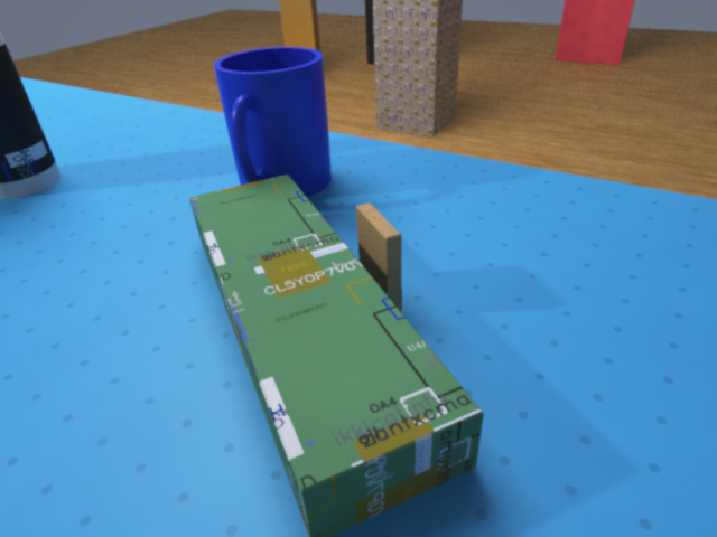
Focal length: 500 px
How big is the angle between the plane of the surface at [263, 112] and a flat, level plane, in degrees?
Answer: 90 degrees
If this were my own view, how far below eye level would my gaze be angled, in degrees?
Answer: 35 degrees
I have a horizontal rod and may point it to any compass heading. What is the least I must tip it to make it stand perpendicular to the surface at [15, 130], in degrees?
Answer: 0 degrees
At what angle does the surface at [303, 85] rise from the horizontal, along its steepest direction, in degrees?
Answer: 90 degrees
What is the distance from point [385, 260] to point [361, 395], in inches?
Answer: 4in
